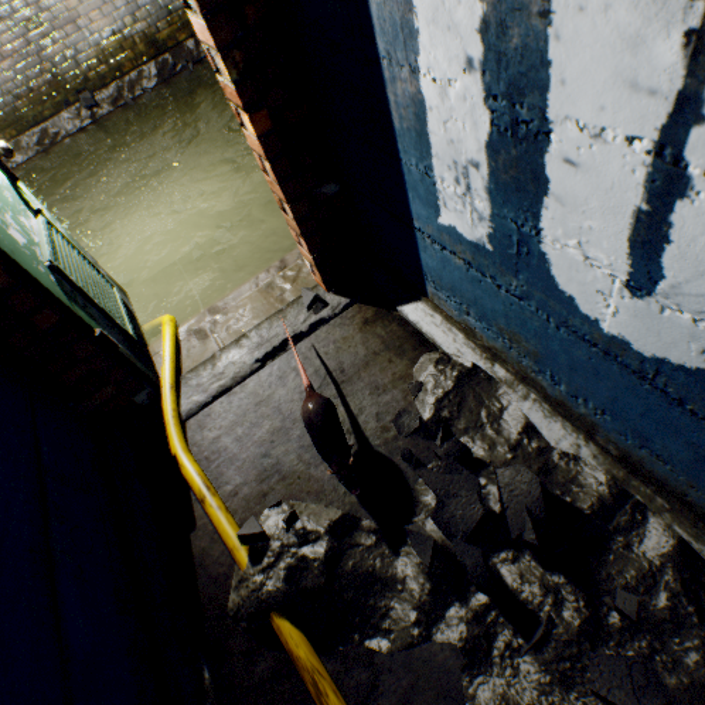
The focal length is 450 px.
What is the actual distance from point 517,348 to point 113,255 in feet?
13.4

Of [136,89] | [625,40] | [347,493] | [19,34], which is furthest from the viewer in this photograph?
[136,89]

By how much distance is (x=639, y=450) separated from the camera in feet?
4.84

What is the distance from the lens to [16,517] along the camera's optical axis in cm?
138

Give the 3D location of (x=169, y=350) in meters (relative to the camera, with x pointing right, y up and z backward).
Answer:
(-1.06, 0.01, -2.57)

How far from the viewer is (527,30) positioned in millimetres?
884

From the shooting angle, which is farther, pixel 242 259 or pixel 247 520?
pixel 242 259

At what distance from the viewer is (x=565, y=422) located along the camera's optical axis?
1731 mm

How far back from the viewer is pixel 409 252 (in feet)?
6.71

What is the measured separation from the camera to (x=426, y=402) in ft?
6.64

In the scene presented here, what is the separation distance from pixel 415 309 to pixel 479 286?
61 cm

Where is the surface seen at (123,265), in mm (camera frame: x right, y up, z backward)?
(-2193, 831, -4219)

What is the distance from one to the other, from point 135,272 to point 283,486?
301 centimetres

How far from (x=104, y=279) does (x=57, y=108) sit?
4025 mm

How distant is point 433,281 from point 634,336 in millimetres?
956

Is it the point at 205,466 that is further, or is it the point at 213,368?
the point at 213,368

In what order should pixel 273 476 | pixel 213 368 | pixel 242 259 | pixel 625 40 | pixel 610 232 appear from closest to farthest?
pixel 625 40 < pixel 610 232 < pixel 273 476 < pixel 213 368 < pixel 242 259

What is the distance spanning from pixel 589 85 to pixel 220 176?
4498 millimetres

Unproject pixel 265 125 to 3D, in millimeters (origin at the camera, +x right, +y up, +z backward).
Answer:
(-361, 930, -1818)

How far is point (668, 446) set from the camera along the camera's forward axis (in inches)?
52.5

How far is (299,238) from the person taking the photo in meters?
2.33

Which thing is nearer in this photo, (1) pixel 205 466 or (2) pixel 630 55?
(2) pixel 630 55

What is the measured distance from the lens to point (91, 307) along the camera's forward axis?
2.19 meters
